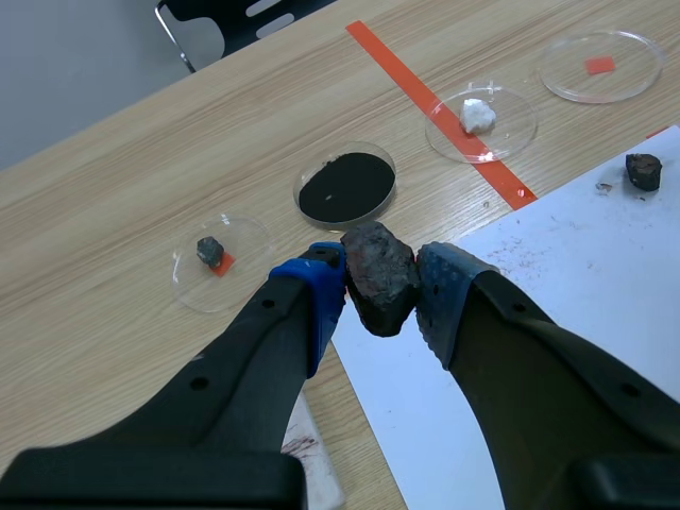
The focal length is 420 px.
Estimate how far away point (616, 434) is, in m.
0.065
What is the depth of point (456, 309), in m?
0.105
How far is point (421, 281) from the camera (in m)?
0.120
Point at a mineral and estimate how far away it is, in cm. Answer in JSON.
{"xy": [377, 271], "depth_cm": 11.4}
